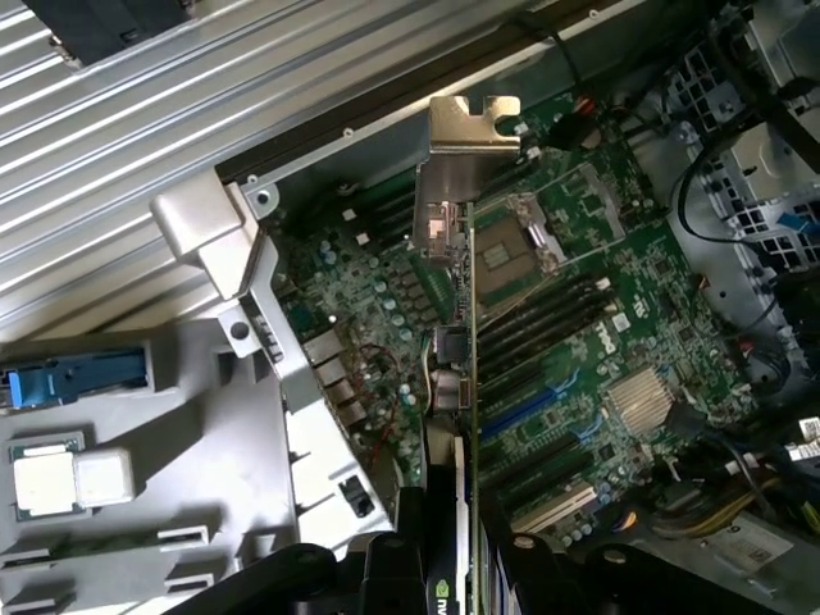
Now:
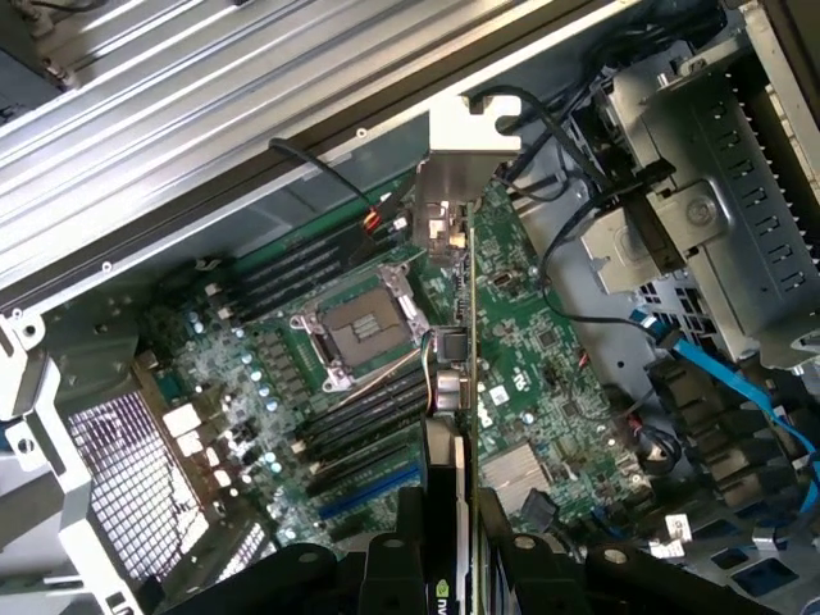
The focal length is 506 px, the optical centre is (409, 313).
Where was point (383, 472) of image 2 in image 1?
[513, 402]
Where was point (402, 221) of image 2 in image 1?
[536, 150]
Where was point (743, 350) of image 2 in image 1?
out of view
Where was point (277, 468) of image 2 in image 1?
[411, 400]
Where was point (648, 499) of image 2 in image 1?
[758, 419]
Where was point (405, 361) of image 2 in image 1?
[534, 291]
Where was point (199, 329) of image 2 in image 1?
[330, 259]
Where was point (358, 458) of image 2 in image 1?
[489, 388]
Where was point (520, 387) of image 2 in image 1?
[640, 314]
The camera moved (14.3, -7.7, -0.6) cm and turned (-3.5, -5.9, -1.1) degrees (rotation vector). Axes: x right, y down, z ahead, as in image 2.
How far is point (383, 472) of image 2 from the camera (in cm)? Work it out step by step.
Same point in image 1: (513, 402)
Lens distortion: small
Without the rotation = (513, 402) rotated by (3.5, 5.9, 1.1) degrees = (566, 375)
Shift in x = 566 - 383 = 183 px
Pixels from centre = 566 - 409 = 157 px
Depth = (focal length * move right - pixels from centre * move ahead) / shift = (506 * 14.3 - 157 * (-0.6)) / 183 = (7235.8 - (-94.2)) / 183 = 7330 / 183 = 40.1 cm
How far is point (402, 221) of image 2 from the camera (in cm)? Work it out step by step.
Same point in image 1: (536, 150)
Lens distortion: small
Without the rotation = (536, 150) rotated by (3.5, 5.9, 1.1) degrees = (600, 112)
Shift in x = 600 - 402 = 198 px
Pixels from centre = 600 - 409 = 191 px
Depth = (focal length * move right - pixels from centre * move ahead) / shift = (506 * 14.3 - 191 * (-0.6)) / 198 = (7235.8 - (-114.6)) / 198 = 7350.4 / 198 = 37.1 cm
